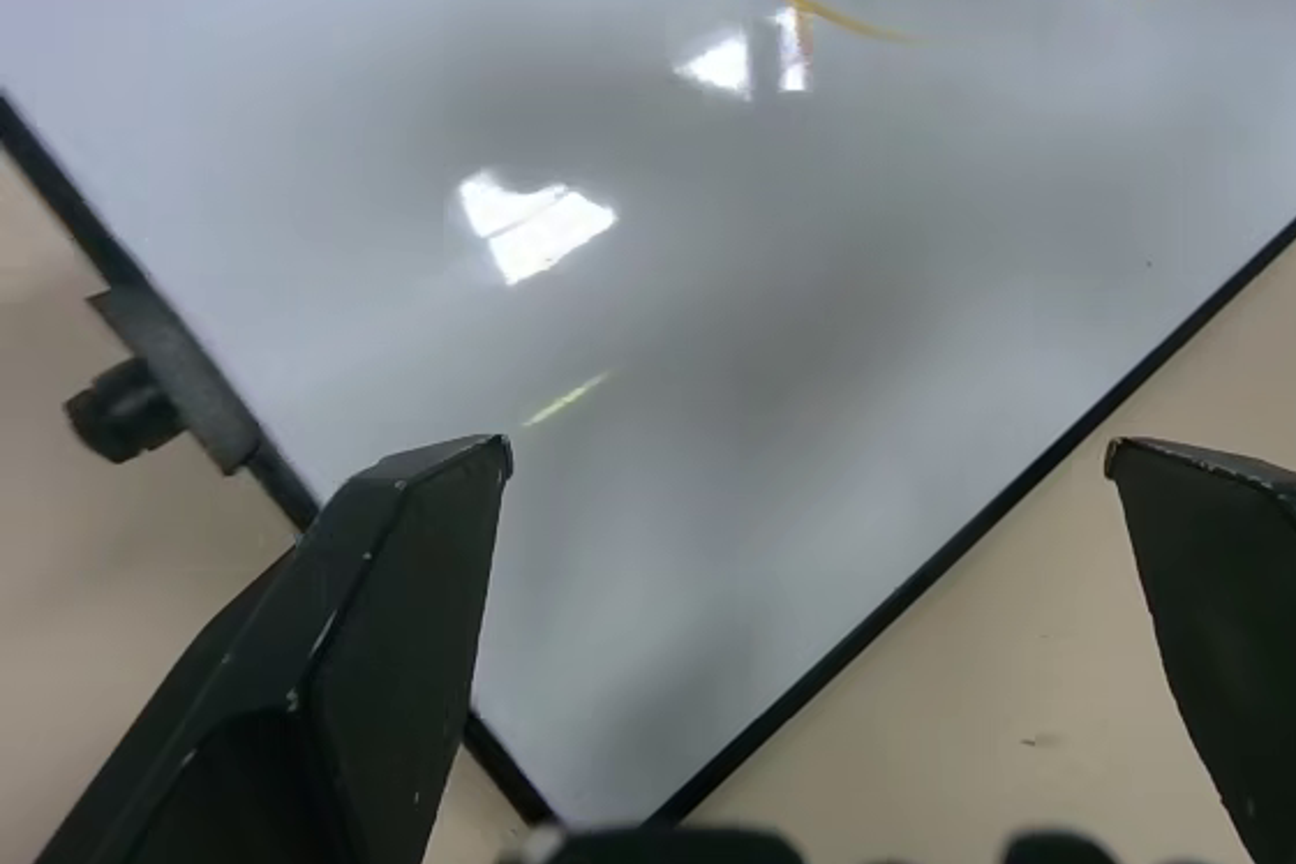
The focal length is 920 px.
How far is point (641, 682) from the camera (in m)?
0.16
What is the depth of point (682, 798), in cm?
16.1
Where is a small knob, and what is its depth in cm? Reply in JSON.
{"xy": [116, 407], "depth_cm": 12.8}
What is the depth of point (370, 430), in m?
0.14
